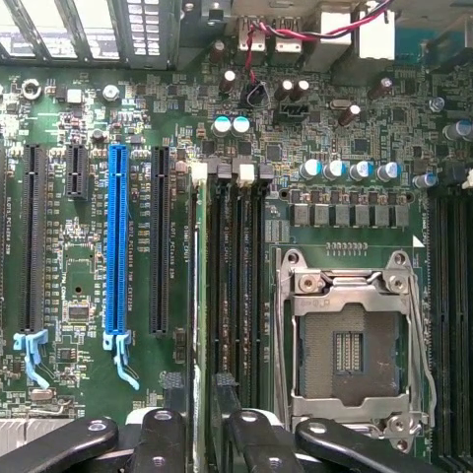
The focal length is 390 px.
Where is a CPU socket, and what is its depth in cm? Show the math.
Location: (353, 340)
Endpoints: (275, 348), (424, 351)
Size in the image = √((424 − 275)² + (351 − 348)²) = 149 px
True size ≈ 7.7 cm
Distance = focal length × true size ÷ size in the image = 390 × 7.7 ÷ 149 = 20.2 cm
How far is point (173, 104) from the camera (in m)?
0.20
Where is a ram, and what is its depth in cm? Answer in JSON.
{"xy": [201, 296], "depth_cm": 18.6}
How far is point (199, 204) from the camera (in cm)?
17.8
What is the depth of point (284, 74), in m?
0.20
